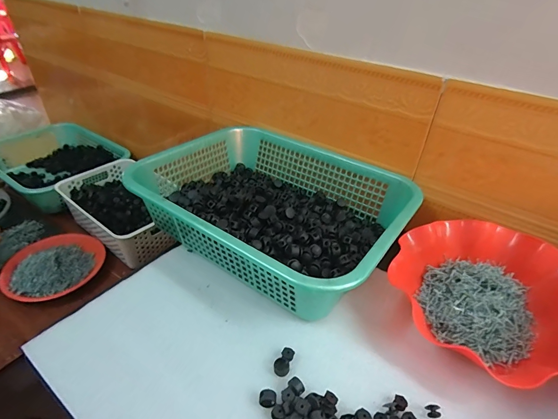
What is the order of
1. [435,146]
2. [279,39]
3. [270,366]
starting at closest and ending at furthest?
1. [270,366]
2. [435,146]
3. [279,39]

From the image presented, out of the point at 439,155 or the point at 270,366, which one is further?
the point at 439,155

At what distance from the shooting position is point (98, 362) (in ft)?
1.225

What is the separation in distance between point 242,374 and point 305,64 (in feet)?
1.577

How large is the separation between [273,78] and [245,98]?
0.265 feet

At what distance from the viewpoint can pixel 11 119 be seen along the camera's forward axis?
56.78 inches

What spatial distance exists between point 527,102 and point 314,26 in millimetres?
320

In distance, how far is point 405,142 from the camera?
526 mm

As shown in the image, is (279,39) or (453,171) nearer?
(453,171)

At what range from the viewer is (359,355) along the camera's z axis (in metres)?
0.392

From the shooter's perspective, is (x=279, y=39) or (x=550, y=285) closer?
(x=550, y=285)

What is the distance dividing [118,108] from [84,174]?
0.509 meters

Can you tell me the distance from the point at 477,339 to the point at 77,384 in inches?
17.34

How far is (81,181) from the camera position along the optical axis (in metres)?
0.884

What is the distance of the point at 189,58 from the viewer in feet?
2.382

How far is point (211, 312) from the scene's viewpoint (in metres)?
0.430

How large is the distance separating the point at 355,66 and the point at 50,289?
0.721 metres

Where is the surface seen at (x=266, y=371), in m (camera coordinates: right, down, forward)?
(-0.014, 0.175, 0.366)

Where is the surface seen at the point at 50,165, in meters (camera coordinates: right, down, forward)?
(-0.744, -0.142, 1.093)

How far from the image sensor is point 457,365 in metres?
0.386

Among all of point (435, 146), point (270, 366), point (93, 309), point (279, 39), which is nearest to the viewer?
point (270, 366)

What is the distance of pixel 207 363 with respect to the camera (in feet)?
1.233

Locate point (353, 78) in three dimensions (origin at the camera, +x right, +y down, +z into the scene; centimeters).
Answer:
(11.7, -20.6, 53.0)
